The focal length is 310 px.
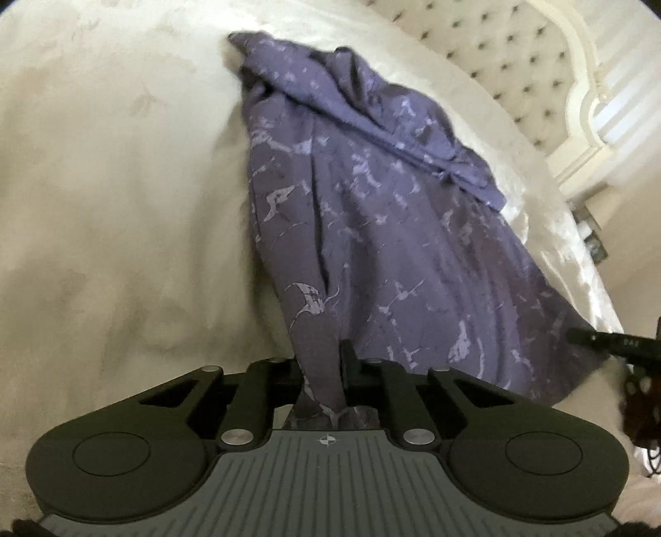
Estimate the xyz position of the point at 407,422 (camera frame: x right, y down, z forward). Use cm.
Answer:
(1.9, 3.4, 6.6)

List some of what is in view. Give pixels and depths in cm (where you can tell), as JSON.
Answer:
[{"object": "cream bedspread", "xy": [103, 198], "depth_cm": 12.6}, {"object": "tufted cream headboard", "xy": [517, 62], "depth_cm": 94.0}, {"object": "nightstand", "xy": [591, 236], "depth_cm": 120.7}, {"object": "large purple garment", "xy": [384, 231]}]

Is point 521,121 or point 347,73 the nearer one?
point 347,73

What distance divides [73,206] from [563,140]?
1705 mm

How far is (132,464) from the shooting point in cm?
4.6

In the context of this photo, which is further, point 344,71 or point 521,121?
point 521,121

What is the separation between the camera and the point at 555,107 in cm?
97.7

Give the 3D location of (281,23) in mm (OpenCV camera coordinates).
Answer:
(-88, -491, 438)

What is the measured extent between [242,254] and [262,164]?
0.067m

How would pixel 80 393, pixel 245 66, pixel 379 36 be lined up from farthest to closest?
pixel 379 36, pixel 245 66, pixel 80 393

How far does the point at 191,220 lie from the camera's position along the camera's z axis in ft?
0.506

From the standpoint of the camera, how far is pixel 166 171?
15.6cm

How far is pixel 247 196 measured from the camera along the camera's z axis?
0.184 meters

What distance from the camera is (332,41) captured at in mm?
515

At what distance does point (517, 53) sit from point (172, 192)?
155.1 cm

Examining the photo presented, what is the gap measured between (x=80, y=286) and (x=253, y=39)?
0.296m

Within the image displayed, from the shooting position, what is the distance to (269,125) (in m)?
0.212

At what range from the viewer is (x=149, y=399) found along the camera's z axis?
72 millimetres
